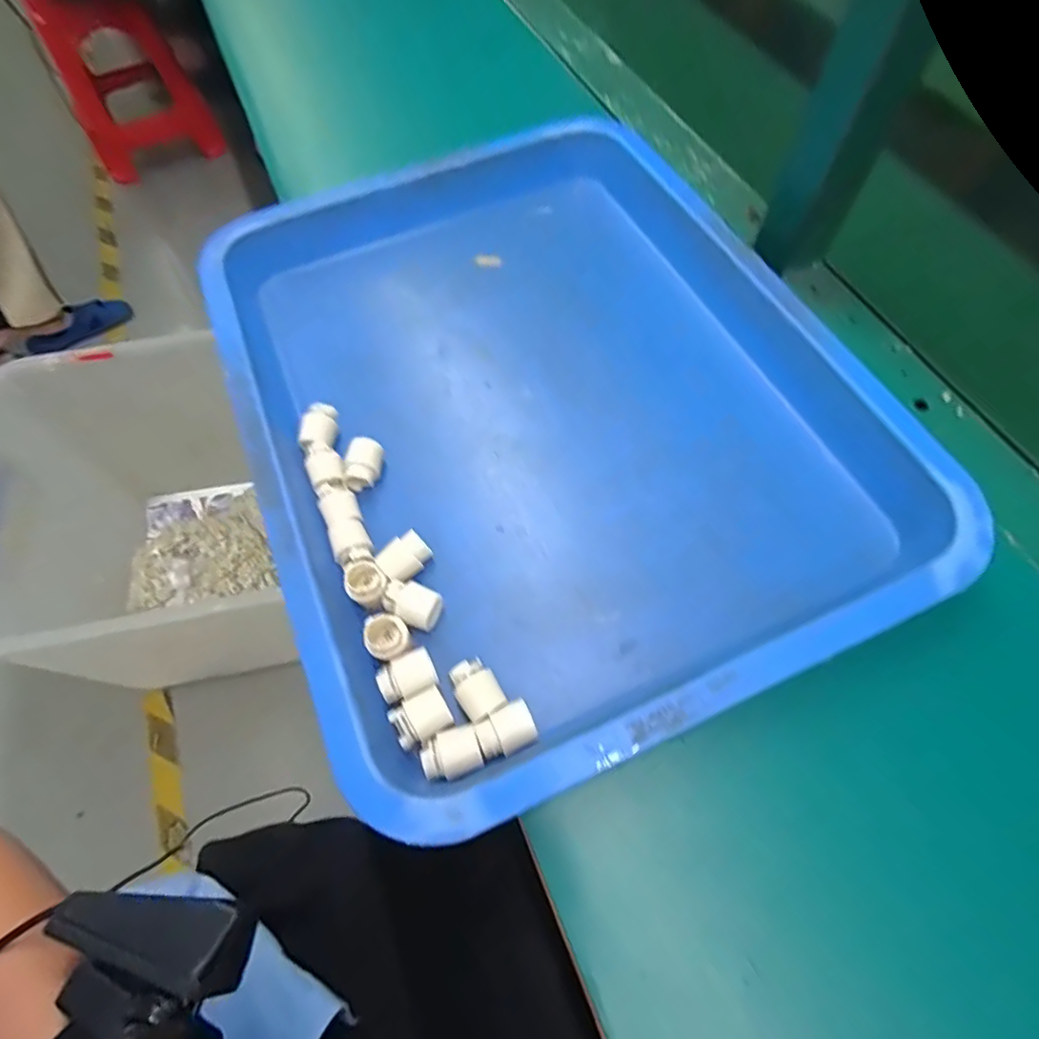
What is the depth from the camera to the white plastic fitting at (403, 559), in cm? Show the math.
Opposite edges: (384, 574), (423, 540)
True size parallel to the image plane ~ 2.8 cm
Size in pixels = sqrt((423 - 384)**2 + (574 - 540)**2) = 52 px
Focal length ~ 570 px
Distance from the camera = focal length * true size / size in pixels = 570 * 2.8 / 52 = 30.7 cm
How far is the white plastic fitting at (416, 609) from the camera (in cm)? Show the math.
Opposite edges: (385, 590), (439, 618)
True size parallel to the image plane ~ 3.2 cm
Size in pixels = sqrt((439 - 385)**2 + (618 - 590)**2) = 61 px
Distance from the camera = focal length * true size / size in pixels = 570 * 3.2 / 61 = 29.9 cm
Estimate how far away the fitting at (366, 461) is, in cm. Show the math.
Opposite edges: (360, 436), (360, 492)
True size parallel to the image plane ~ 3.3 cm
Size in pixels = 492 - 436 = 56 px
Distance from the camera = focal length * true size / size in pixels = 570 * 3.3 / 56 = 33.6 cm
